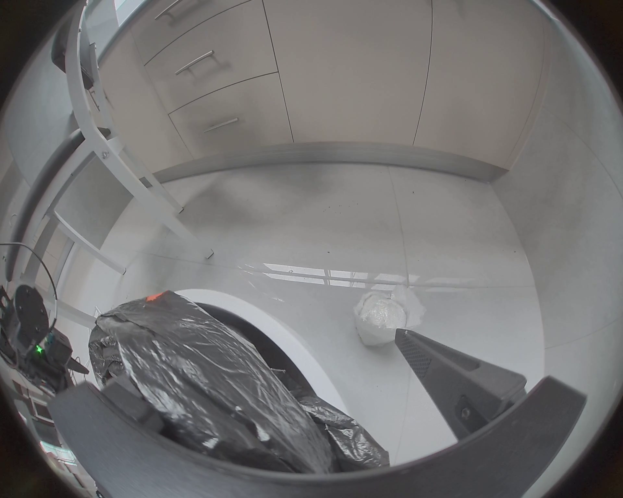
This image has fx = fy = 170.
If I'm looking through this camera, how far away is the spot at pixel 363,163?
57.2 cm
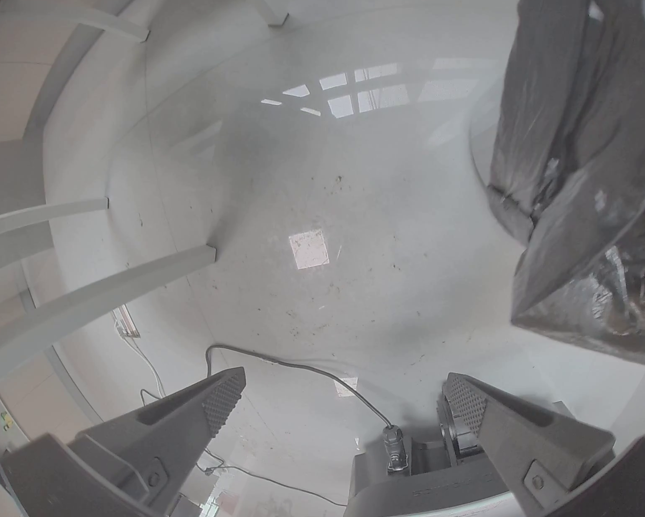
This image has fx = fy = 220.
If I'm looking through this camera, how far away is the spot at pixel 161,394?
52.8 cm
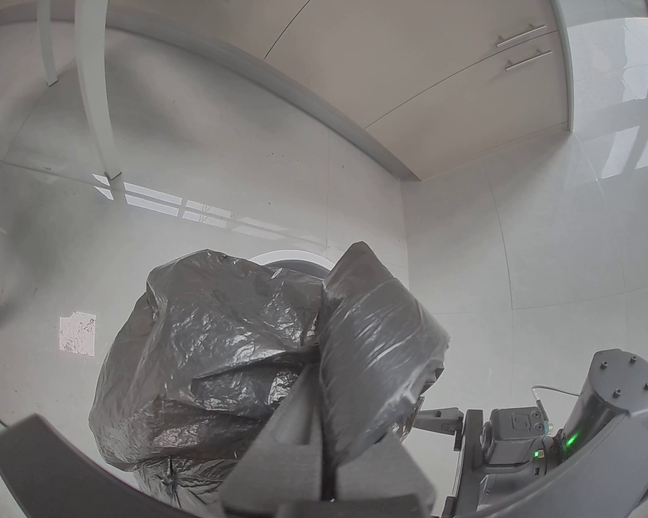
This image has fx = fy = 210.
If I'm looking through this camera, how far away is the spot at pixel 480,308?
63.2 cm
